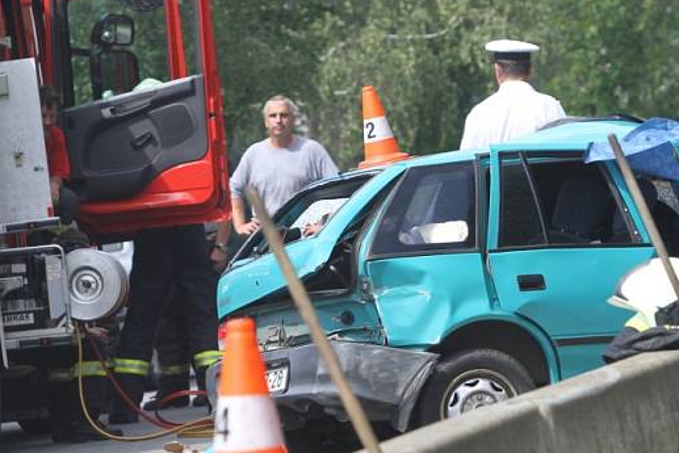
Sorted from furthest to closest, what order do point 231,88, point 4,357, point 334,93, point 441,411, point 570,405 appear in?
point 334,93 > point 231,88 > point 4,357 > point 441,411 > point 570,405

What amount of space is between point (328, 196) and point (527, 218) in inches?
65.0

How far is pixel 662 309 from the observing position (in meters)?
14.5

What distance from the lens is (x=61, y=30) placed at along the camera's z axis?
92.8 feet

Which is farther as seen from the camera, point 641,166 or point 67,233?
point 67,233

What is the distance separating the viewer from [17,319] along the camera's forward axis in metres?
24.9

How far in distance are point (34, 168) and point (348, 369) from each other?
8256 millimetres

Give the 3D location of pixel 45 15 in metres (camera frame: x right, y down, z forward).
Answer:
(-2.09, -1.50, 28.33)

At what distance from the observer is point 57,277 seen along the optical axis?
25119 mm

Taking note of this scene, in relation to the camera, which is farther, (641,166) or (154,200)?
(154,200)

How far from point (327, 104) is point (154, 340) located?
167 feet

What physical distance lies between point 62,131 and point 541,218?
8.23m

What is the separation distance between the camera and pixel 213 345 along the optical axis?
28.1m

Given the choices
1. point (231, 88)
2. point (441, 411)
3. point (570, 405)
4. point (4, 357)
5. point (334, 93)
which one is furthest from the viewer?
point (334, 93)

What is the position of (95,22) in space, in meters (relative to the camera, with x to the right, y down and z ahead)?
(-1.71, -1.42, 27.90)

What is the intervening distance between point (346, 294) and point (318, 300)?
0.43 feet

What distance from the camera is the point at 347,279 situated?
18.5m

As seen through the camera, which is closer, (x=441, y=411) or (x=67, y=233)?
(x=441, y=411)

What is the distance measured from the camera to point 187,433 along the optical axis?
24595 millimetres

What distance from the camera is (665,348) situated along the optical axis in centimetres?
1368

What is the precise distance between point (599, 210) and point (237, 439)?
33.6 feet

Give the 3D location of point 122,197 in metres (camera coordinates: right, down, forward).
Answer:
(-1.49, -0.20, 27.45)

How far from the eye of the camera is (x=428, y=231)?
18.9 m
